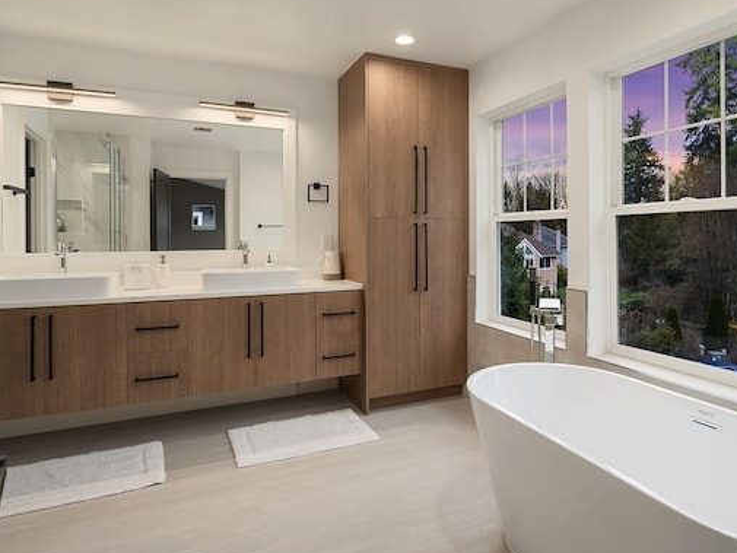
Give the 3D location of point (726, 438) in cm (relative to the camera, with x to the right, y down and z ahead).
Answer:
(131, 59, 169)

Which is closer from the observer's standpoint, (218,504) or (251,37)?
(218,504)

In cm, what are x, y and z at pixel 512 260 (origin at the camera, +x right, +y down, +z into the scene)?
(107, -12, 352)

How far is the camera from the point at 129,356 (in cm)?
298

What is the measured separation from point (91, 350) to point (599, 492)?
2.71 m

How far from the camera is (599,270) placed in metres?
2.65

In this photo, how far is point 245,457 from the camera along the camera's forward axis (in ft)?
9.43

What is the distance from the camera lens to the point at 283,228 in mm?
3883

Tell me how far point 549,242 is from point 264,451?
2.19m

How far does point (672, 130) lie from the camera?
2.31 meters

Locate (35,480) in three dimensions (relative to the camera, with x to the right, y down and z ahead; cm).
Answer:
(-171, 106, 270)

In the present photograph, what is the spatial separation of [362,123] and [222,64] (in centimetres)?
117

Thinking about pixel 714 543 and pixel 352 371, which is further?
pixel 352 371

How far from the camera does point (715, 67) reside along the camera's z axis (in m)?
2.10

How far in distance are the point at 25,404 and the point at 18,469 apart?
0.36 m

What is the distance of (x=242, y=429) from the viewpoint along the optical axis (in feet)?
10.8

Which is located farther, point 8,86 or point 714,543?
point 8,86

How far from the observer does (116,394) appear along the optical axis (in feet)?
9.73

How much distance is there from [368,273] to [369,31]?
1.57m

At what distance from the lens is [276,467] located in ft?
9.08

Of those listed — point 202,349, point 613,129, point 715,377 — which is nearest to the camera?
point 715,377

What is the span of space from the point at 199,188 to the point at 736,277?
3.38 meters

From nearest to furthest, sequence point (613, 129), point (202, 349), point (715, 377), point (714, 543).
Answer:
point (714, 543) < point (715, 377) < point (613, 129) < point (202, 349)
